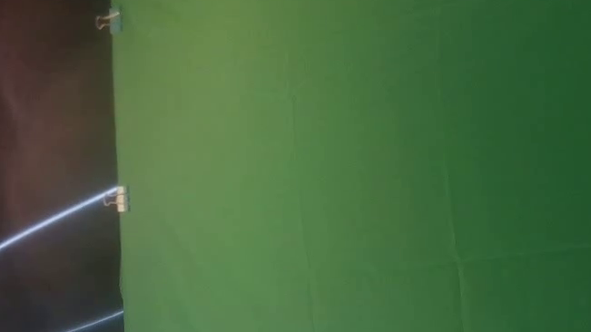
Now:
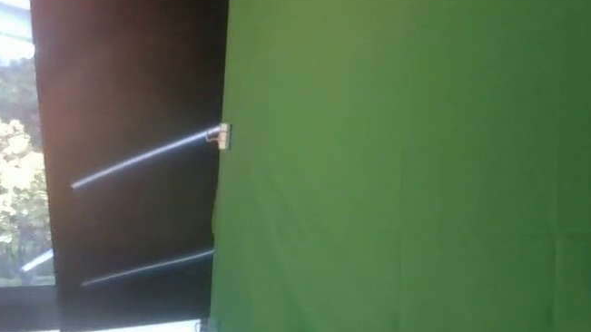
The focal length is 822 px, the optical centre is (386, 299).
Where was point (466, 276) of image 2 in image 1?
[376, 313]
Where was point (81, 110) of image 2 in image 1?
out of view
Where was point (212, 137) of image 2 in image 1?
[110, 200]
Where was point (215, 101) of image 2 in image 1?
[109, 164]
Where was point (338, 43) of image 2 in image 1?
[224, 96]
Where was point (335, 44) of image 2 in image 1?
[222, 98]
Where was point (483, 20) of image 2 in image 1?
[362, 63]
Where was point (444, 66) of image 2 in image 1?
[330, 111]
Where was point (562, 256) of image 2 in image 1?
[465, 284]
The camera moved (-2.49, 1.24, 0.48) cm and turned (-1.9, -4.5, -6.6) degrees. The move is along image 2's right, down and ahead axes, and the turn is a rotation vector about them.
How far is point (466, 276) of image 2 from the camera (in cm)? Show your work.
Same point in image 1: (376, 313)
Lens distortion: small
Corrected for the turn = (376, 313) rotated by (1.9, 4.5, 6.6) degrees = (441, 288)
Disparity in x = 441 - 466 = -25 px
Pixels from centre = 441 - 386 = 55 px
Depth = (focal length * move right - pixels from centre * move ahead) / disparity = (822 * (-2.49) - 55 * 0.48) / (-25) = (-2046.78 - 26.4) / (-25) = -2073.18 / (-25) = 82.9 cm
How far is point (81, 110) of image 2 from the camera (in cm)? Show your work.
Same point in image 1: out of view, so can't triangulate
Estimated depth ~ 107.5 cm
